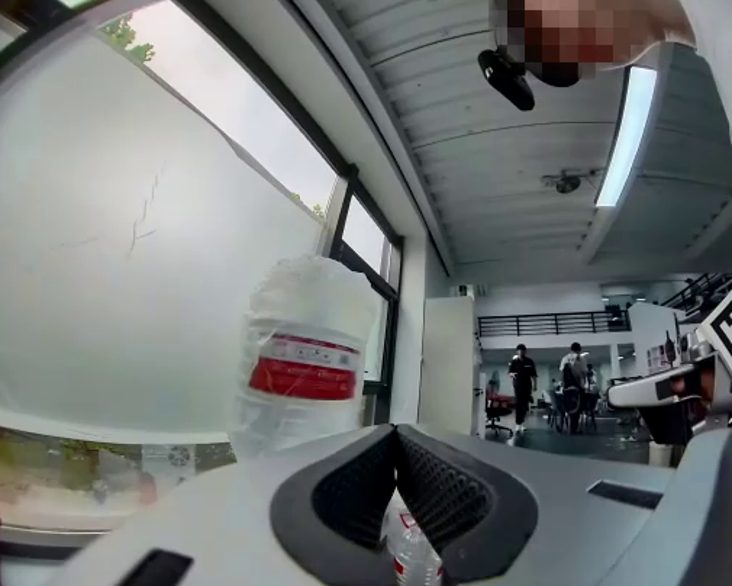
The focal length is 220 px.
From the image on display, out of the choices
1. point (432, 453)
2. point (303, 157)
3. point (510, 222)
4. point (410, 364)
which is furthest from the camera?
point (510, 222)

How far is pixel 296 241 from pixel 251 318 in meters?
0.846

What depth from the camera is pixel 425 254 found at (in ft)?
6.650

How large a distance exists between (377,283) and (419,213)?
81.7cm

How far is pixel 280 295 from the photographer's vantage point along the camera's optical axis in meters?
0.373

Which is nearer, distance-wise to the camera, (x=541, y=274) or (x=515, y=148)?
(x=515, y=148)

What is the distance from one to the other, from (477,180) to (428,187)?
454 mm

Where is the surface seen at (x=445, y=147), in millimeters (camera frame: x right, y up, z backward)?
(597, 1176, -1533)

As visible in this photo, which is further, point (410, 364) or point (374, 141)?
point (410, 364)

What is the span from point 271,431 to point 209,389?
613mm

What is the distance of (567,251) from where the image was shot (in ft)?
7.260

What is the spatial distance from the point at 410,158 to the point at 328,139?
0.621m

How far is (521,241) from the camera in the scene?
2.315 metres

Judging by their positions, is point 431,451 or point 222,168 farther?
point 222,168

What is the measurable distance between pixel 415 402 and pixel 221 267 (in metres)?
1.525

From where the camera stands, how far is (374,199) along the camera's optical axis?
1.825 metres

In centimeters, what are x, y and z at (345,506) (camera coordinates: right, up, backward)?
(-1.0, -7.8, -5.9)

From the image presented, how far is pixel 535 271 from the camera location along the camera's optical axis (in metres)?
2.495

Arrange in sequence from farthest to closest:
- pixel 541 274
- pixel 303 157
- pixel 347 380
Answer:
pixel 541 274, pixel 303 157, pixel 347 380

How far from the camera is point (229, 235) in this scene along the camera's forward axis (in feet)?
2.743

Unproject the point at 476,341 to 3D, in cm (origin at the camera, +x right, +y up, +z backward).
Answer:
(85.7, -36.9, -154.6)

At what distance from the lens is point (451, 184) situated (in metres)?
1.863

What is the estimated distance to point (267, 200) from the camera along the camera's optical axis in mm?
1001
